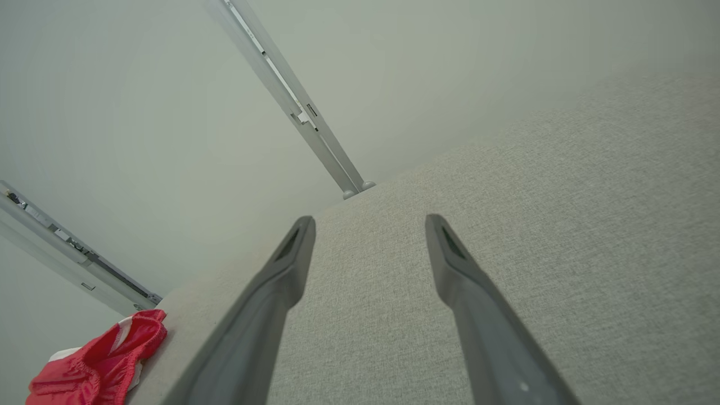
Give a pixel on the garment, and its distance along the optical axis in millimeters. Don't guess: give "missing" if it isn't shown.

100,363, 377mm

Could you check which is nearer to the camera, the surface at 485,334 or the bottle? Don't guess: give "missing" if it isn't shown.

missing

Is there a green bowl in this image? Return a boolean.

False

